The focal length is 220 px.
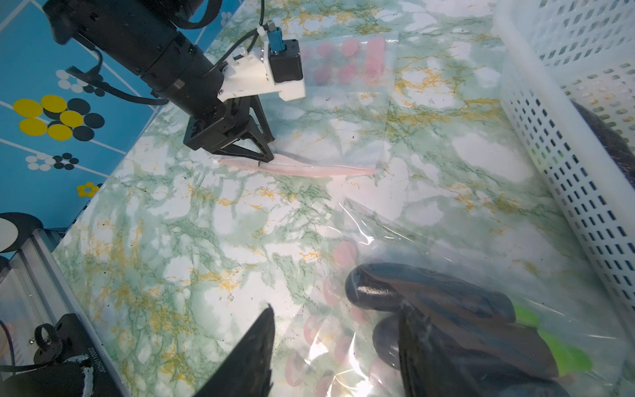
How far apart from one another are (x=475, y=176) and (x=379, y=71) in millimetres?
197

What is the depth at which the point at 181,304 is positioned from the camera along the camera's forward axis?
0.976 feet

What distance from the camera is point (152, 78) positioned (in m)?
0.21

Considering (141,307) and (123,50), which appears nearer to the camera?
(123,50)

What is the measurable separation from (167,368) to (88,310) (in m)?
0.17

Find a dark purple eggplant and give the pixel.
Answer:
(436,295)

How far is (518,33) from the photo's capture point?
7.43 inches

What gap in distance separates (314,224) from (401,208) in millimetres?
109

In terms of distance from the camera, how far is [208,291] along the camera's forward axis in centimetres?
29.3

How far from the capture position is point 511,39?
189 mm

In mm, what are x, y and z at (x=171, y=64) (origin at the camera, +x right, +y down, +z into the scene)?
(-148, -113, 206)

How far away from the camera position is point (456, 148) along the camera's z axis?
10.70 inches

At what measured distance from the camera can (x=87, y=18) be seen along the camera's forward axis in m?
0.17

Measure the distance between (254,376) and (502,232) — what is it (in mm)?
261

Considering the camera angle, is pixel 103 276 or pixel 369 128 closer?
pixel 369 128

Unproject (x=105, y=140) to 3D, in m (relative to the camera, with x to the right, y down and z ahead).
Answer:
(-0.453, -0.101, 0.446)

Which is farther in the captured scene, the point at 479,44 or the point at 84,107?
the point at 84,107

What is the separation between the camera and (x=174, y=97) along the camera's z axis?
223 mm
